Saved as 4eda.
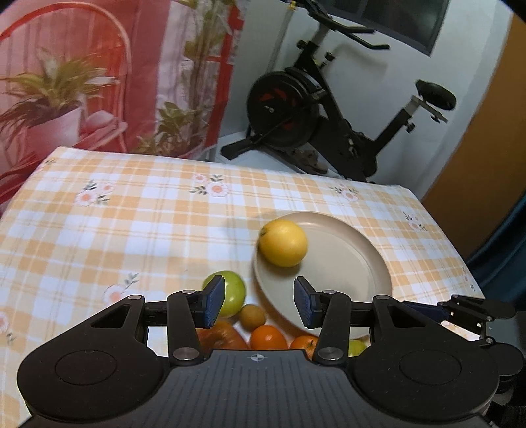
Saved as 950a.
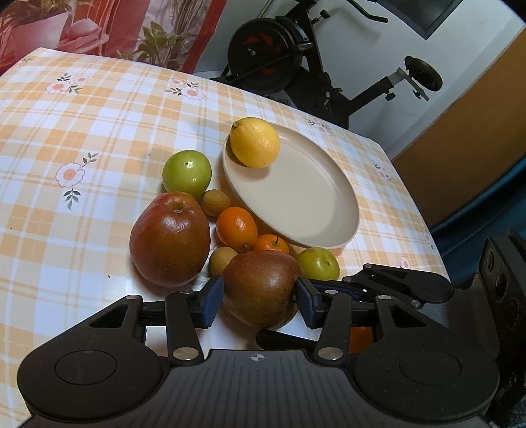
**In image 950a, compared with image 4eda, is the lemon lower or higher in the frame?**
Higher.

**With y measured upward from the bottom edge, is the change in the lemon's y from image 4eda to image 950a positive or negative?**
Positive.

